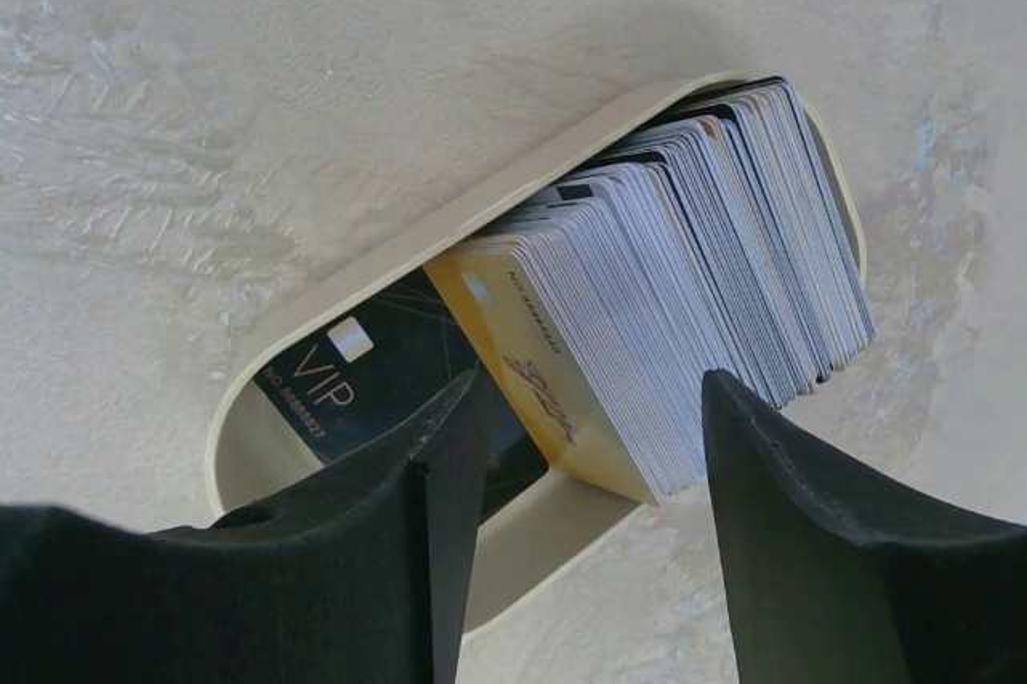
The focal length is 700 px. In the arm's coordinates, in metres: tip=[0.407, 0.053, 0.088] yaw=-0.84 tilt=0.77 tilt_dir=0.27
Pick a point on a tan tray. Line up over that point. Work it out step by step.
Tan tray: pixel (535, 539)
Spot straight below the gripper: (553, 351)
Error right in the picture ≈ 0.003 m
Error up in the picture ≈ -0.067 m
Picture right, in the arm's axes = (cos(yaw), sin(yaw)) = (cos(-0.84), sin(-0.84)) = (0.667, -0.745)
Picture up, in the arm's axes = (-sin(yaw), cos(yaw)) = (0.745, 0.667)
Move = error right × picture right + error up × picture up = 0.003 × (0.667, -0.745) + (-0.067) × (0.745, 0.667) = (-0.048, -0.047) m
New position = tip + move = (0.407, 0.053) + (-0.048, -0.047) = (0.359, 0.006) m
Distance to move = √((-0.048)² + (-0.047)²) = 0.067 m
Lined up before moving (within 0.02 m)? 0.067 ≥ 0.02, so no
